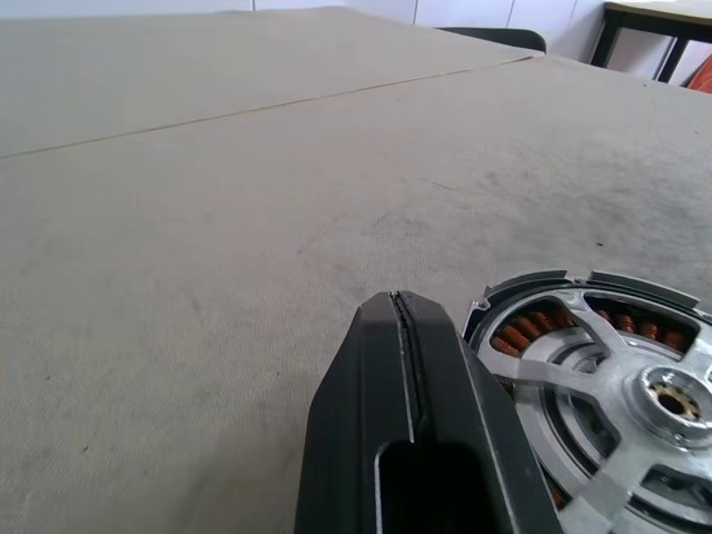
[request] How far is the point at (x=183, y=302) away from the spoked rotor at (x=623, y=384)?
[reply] They're about 13 centimeters apart.
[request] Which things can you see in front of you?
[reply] Motor part, black gripper, tabletop, another table, dark chair-like edge
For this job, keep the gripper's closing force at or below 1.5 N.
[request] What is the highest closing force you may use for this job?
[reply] The highest closing force allowed is 1.5 N.
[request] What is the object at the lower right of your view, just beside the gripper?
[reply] A motor with copper windings
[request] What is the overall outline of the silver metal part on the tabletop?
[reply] It is round, with spokes spreading from a central hub.
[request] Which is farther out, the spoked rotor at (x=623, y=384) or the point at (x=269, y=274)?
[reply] The point at (x=269, y=274) is the more distant one.
